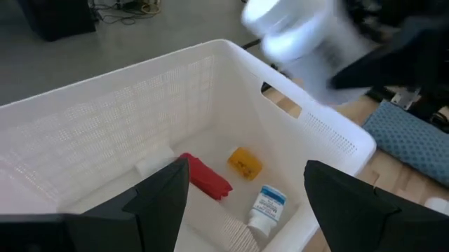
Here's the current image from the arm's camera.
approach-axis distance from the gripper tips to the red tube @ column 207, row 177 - 25.4 cm
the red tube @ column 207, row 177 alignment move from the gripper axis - 4.5 cm left, 16.5 cm down
